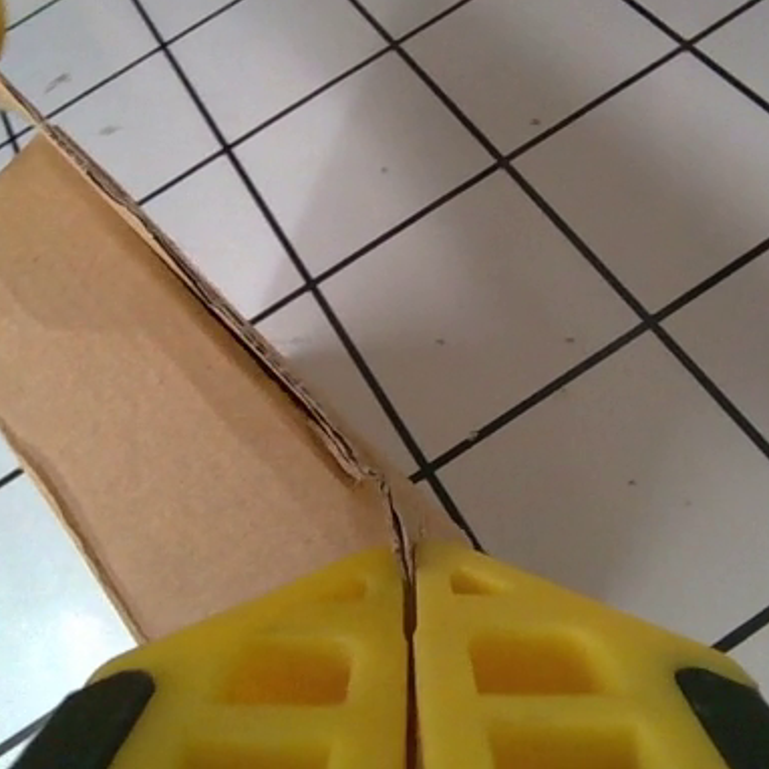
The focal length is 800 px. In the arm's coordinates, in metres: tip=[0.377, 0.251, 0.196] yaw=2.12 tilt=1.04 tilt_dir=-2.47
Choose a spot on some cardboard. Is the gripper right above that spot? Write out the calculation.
Cardboard: pixel (202, 480)
Going straight down, the gripper lands at: (534, 718)
Gap right in the picture ~ -0.043 m
Gap up in the picture ~ 0.027 m
Picture right, in the arm's axes = (cos(yaw), sin(yaw)) = (cos(2.12), sin(2.12)) = (-0.522, 0.853)
Picture up, in the arm's axes = (-sin(yaw), cos(yaw)) = (-0.853, -0.522)
Move = gap right * picture right + gap up * picture up = -0.043 * (-0.522, 0.853) + 0.027 * (-0.853, -0.522) = (-0.001, -0.051) m
New position = tip + move = (0.377, 0.251) + (-0.001, -0.051) = (0.376, 0.200) m
Distance to move = sqrt((-0.001)**2 + (-0.051)**2) = 0.051 m
Lined up (within 0.02 m)? 0.051 >= 0.02, so no
